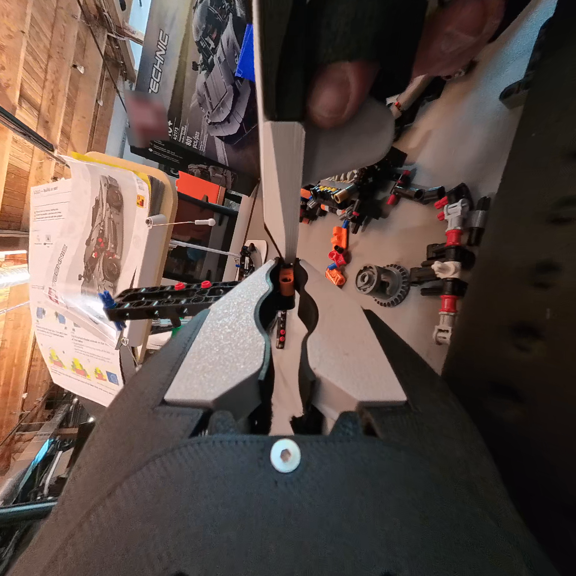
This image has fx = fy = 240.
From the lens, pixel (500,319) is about 8.9 centimetres away.
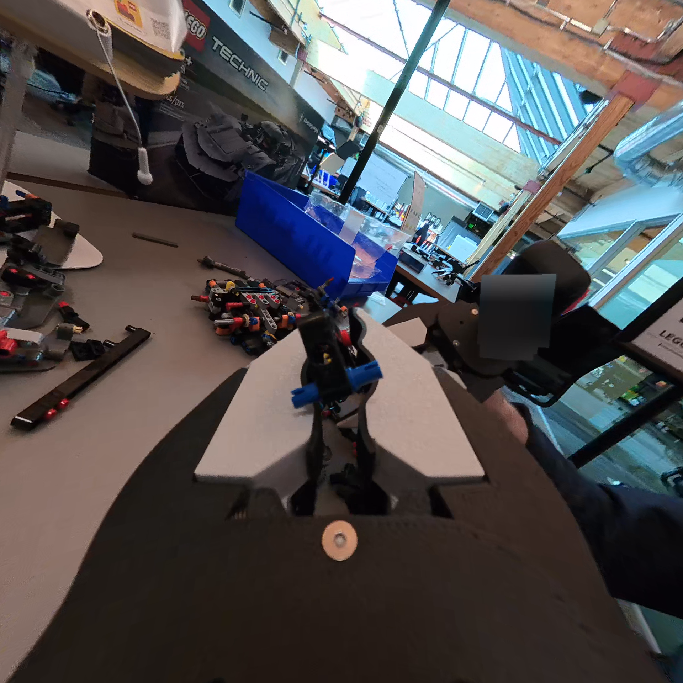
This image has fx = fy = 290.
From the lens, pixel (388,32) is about 481.4 centimetres away.
